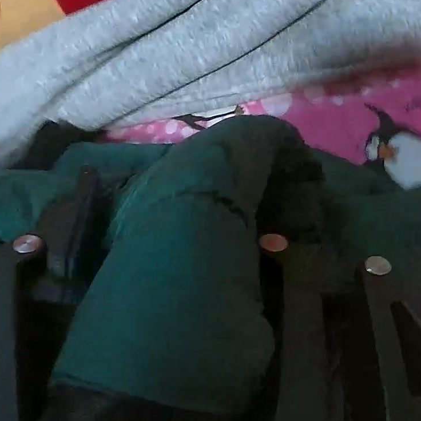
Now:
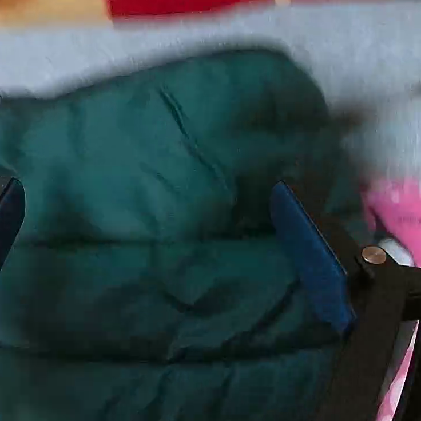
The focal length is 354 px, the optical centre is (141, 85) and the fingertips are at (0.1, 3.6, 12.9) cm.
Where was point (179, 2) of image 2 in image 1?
out of view
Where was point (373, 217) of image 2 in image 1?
[375, 114]
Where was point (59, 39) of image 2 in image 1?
[28, 47]
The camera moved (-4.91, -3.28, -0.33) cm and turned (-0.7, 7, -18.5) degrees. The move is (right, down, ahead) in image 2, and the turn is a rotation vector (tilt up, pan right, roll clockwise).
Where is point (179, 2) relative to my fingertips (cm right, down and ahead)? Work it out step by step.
In image 1: out of view, so can't triangulate
Estimated depth ≈ 26.1 cm
Right of the camera = (x - centre x) * depth / focal length = (179 - 141) * 26.1 / 354 = 2.8 cm
Down from the camera = (y - centre y) * depth / focal length = (2 - 85) * 26.1 / 354 = -6.1 cm
From the fingertips = (right, down, depth) - fingertips = (2.8, -6.1, 26.1) - (0.1, 3.6, 12.9) = (2.7, -9.7, 13.2) cm
Between the fingers? no
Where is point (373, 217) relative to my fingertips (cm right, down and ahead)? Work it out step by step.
In image 1: (375, 114)
Lens distortion: too large to triangulate
Estimated depth ≈ 16.8 cm
Right of the camera ≈ 13.9 cm
Down from the camera ≈ 7.9 cm
From the fingertips = (right, down, depth) - fingertips = (13.9, 7.9, 16.8) - (0.1, 3.6, 12.9) = (13.8, 4.3, 3.9) cm
Between the fingers? no
